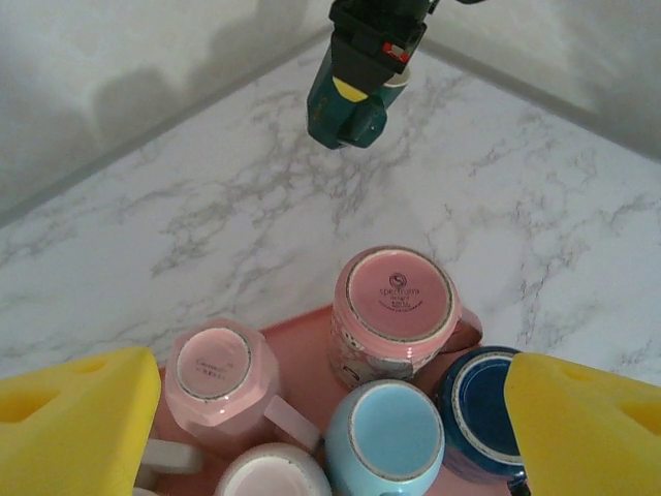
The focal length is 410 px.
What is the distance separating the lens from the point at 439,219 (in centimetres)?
46.9

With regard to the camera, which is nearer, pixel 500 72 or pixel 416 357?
pixel 416 357

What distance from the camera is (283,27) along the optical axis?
646 mm

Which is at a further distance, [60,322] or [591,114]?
[591,114]

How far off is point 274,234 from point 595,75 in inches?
21.34

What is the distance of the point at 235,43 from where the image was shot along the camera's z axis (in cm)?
58.9

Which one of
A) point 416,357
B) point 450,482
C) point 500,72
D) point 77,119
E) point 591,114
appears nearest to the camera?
point 416,357

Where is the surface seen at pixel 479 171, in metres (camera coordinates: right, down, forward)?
(0.194, -0.097, 0.519)

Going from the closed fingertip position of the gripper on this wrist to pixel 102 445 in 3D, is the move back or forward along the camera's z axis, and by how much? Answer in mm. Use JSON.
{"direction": "back", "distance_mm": 21}

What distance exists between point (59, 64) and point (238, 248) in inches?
10.60

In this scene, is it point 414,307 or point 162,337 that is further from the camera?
point 162,337

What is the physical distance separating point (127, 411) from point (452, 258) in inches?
15.65

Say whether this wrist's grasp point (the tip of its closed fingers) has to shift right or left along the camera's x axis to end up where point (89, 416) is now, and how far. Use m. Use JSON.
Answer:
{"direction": "left", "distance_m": 0.043}

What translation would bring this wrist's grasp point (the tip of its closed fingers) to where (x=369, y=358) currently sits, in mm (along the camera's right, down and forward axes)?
(26, 45, 177)

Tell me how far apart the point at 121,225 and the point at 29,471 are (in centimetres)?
43.2

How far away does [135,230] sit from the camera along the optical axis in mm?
439

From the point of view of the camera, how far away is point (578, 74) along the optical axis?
0.613 m

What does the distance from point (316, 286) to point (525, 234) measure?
25.0 centimetres

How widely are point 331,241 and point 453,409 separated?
22.7cm

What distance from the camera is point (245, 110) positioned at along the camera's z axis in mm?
564

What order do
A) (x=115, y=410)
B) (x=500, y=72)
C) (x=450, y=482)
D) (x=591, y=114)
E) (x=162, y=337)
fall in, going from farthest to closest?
(x=500, y=72), (x=591, y=114), (x=162, y=337), (x=450, y=482), (x=115, y=410)

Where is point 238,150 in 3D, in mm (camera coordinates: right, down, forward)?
(-117, -123, 519)

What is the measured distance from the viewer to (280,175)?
1.631 feet

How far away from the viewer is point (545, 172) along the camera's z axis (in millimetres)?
524

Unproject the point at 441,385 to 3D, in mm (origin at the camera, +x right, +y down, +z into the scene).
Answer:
(78, 97, 279)

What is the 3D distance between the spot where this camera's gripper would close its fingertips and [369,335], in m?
0.169

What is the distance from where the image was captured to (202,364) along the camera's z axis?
250 mm
